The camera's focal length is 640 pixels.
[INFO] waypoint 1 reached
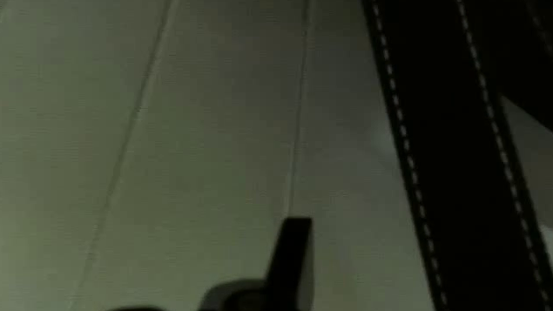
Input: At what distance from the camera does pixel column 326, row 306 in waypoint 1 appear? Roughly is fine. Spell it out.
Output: eleven inches
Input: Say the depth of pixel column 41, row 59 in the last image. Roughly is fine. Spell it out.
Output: fourteen inches
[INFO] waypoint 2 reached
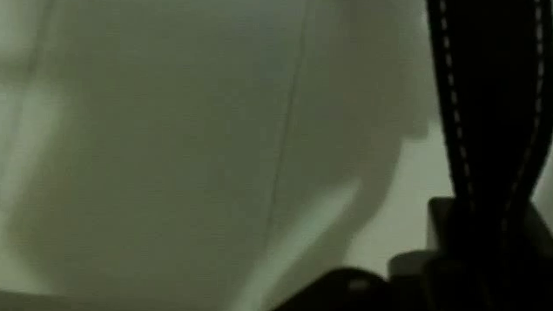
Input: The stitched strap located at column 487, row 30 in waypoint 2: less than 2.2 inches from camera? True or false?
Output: false
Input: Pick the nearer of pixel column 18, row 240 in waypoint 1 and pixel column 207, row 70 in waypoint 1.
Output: pixel column 18, row 240 in waypoint 1
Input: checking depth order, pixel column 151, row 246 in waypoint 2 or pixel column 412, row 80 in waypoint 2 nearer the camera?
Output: pixel column 151, row 246 in waypoint 2
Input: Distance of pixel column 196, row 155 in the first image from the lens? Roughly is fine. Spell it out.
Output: thirteen inches
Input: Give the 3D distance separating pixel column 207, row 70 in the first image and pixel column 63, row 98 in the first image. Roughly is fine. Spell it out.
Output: three inches
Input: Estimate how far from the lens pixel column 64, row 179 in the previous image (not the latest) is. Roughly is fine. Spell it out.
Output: thirteen inches
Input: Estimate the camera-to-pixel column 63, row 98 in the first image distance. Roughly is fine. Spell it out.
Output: fourteen inches
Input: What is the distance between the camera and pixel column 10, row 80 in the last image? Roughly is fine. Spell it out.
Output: eight inches
